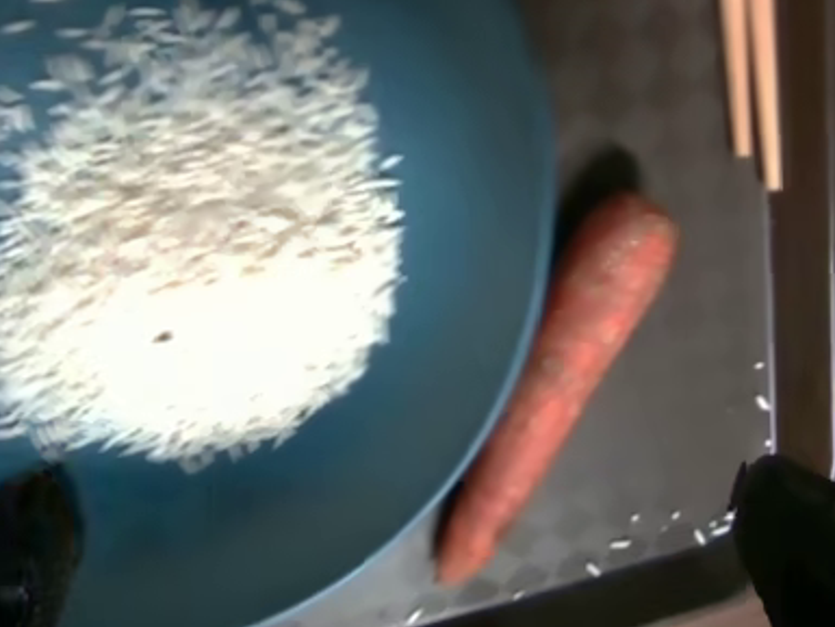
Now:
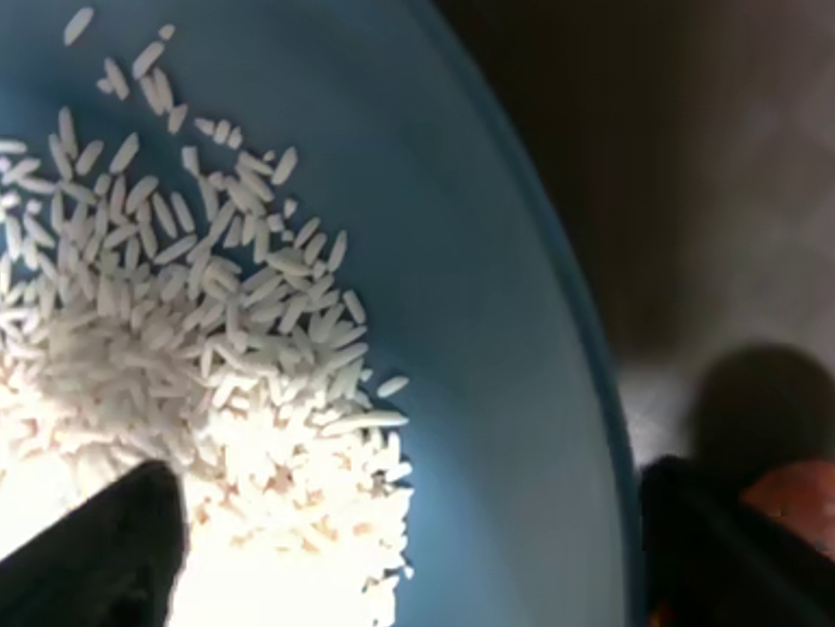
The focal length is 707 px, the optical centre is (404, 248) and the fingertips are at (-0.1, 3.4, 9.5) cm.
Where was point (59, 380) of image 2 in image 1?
[183, 163]
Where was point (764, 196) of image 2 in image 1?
[590, 50]
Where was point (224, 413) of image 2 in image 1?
[290, 179]
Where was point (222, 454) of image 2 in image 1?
[291, 204]
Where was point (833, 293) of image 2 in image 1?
[627, 106]
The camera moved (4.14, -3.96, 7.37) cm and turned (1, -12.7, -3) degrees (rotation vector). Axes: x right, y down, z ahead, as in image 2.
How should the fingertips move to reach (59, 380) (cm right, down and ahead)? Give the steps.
Same point in image 1: (183, 163)
Lens distortion: small
Without the rotation = (183, 163) rotated by (-1, 12.7, 3) degrees = (351, 172)
Disparity in x = 351 - 59 = 292 px
Pixels from centre = 351 - 404 = -53 px
Depth = (focal length * move right - pixels from centre * move ahead) / disparity = (707 * 4.14 - (-53) * 7.37) / 292 = (2926.98 - (-390.61)) / 292 = 3317.59 / 292 = 11.4 cm
Right of the camera = (x - centre x) * depth / focal length = (59 - 404) * 11.4 / 707 = -5.6 cm
Down from the camera = (y - centre y) * depth / focal length = (380 - 248) * 11.4 / 707 = 2.1 cm
From the fingertips = (right, down, depth) - fingertips = (-5.6, 2.1, 11.4) - (-0.1, 3.4, 9.5) = (-5.5, -1.3, 1.9) cm
Would the fingertips close on that exact spot? no
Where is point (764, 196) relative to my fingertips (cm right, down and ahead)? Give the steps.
Same point in image 1: (590, 50)
Lens distortion: small
Without the rotation = (590, 50) rotated by (-1, 12.7, 3) degrees = (781, 61)
Disparity in y = 61 - 196 = -135 px
Pixels from centre = 61 - 248 = -187 px
Depth = (focal length * move down - pixels from centre * move ahead) / disparity = (707 * (-3.96) - (-187) * 7.37) / (-135) = (-2799.72 - (-1378.19)) / (-135) = -1421.53 / (-135) = 10.5 cm
Right of the camera = (x - centre x) * depth / focal length = (764 - 404) * 10.5 / 707 = 5.3 cm
Down from the camera = (y - centre y) * depth / focal length = (196 - 248) * 10.5 / 707 = -0.8 cm
From the fingertips = (right, down, depth) - fingertips = (5.3, -0.8, 10.5) - (-0.1, 3.4, 9.5) = (5.4, -4.2, 1.0) cm
Would the fingertips close on that exact spot? no
